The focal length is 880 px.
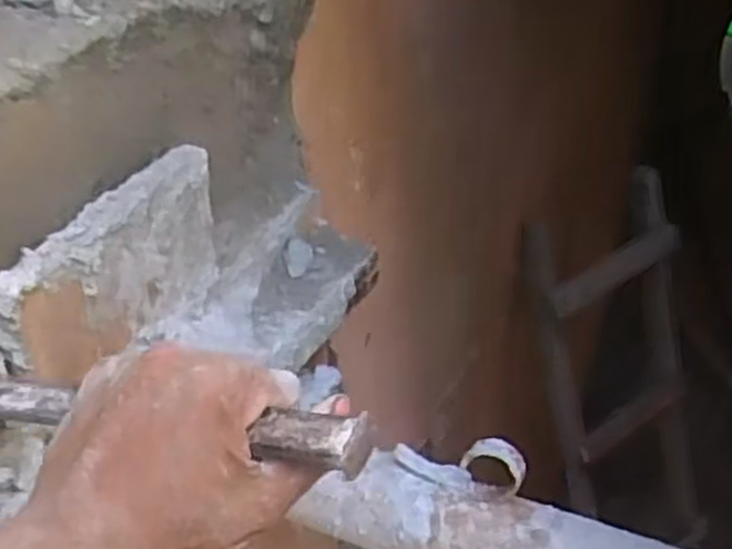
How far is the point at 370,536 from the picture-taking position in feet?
2.061

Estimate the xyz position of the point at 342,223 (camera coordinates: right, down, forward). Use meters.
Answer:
(-0.022, -0.051, 0.947)

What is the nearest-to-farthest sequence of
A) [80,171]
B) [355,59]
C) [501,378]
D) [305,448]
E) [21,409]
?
[305,448], [21,409], [80,171], [355,59], [501,378]

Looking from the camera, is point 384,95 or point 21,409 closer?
point 21,409

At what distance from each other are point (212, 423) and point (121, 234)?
274 mm

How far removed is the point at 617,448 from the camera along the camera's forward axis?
2.260m

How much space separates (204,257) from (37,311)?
15.2 centimetres

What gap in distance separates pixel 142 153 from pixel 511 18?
86.6 centimetres

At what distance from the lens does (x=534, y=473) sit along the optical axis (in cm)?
177.3

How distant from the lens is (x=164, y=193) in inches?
24.73

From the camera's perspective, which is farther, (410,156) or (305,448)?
(410,156)

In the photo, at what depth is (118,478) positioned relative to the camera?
358mm

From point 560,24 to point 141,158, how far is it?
1090 millimetres

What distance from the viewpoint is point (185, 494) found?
0.358 m

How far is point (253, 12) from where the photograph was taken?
0.703m

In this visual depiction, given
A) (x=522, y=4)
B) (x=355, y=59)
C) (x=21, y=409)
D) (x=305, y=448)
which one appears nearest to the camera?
(x=305, y=448)

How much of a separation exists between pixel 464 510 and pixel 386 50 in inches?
22.86

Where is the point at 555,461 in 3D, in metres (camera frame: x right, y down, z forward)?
(0.386, 0.383, 1.733)

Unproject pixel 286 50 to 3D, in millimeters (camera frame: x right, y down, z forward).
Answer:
(-62, -185, 789)

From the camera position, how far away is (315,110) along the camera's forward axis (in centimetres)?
87.5

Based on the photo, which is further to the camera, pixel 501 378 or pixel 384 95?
pixel 501 378

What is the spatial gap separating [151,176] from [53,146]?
6.3 cm

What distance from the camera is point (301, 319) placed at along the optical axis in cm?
73.3
